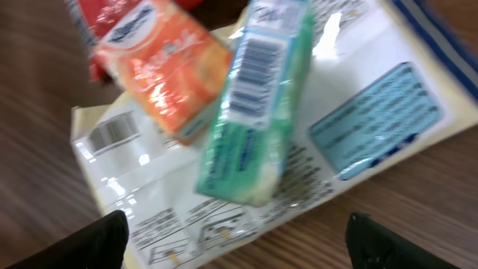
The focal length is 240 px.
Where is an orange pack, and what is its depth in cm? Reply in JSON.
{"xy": [161, 55], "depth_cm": 12.3}
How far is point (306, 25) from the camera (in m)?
0.081
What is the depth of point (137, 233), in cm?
13.0
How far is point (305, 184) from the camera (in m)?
0.122
